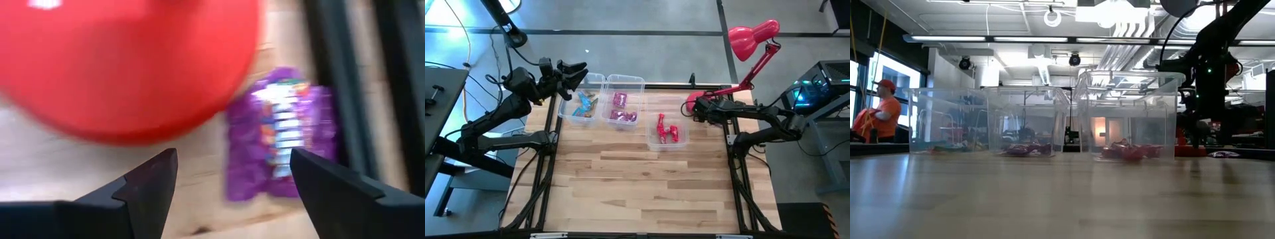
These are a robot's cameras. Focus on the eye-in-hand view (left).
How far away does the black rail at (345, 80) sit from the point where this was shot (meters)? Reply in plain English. Relative to the camera, the black rail at (345, 80) sits at a depth of 0.151 m.
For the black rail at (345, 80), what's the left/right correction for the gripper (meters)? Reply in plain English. The lateral move that lines the hand up with the black rail at (345, 80) is 0.080 m to the right.
